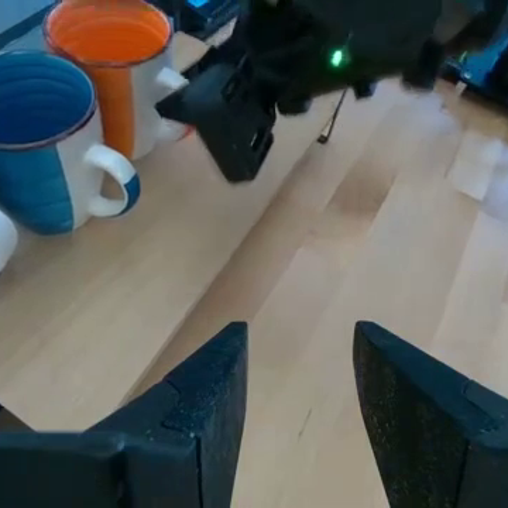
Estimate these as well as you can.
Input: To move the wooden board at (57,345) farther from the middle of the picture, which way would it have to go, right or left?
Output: left
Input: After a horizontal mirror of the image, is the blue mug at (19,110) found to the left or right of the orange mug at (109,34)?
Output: right
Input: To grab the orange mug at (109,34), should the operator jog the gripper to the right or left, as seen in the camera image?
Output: left
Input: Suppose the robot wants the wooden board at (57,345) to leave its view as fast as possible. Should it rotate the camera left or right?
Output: right
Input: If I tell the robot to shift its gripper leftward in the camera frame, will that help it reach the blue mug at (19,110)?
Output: yes
